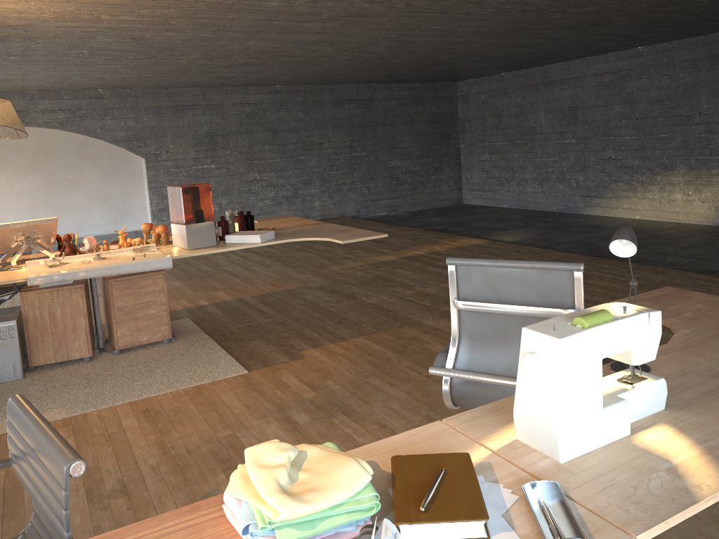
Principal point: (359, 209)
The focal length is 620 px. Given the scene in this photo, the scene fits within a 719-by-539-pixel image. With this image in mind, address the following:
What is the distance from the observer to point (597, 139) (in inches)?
399

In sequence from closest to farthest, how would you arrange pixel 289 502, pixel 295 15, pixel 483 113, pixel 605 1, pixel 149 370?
pixel 289 502, pixel 149 370, pixel 295 15, pixel 605 1, pixel 483 113

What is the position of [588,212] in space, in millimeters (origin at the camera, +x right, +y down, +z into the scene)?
(3857, 50, 10459)

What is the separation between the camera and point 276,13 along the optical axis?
16.8ft

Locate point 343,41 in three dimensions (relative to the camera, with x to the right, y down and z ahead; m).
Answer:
(-0.17, -1.83, 6.75)

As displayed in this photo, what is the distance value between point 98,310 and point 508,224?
22.6 feet

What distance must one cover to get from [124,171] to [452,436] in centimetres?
992

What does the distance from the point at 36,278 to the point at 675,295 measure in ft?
11.3

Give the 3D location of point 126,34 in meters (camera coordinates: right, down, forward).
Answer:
(-2.09, -1.57, 5.57)

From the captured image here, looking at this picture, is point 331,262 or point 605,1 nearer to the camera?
point 605,1

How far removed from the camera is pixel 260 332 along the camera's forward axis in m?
4.82

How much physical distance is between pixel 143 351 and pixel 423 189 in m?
8.98

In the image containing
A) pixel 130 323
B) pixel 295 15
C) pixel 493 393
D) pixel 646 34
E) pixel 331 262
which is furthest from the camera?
pixel 646 34

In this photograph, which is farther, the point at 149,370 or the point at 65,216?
the point at 65,216

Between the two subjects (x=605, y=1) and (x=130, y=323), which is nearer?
(x=130, y=323)

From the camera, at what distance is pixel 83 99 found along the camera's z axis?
9.70 m

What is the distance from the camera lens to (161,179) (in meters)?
10.3

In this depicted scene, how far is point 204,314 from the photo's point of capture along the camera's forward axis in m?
5.46

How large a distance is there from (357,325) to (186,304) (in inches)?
75.7

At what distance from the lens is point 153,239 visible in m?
4.72

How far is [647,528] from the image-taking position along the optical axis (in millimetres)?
1049

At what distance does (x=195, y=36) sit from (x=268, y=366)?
3.39 metres

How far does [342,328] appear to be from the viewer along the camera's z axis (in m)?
4.76
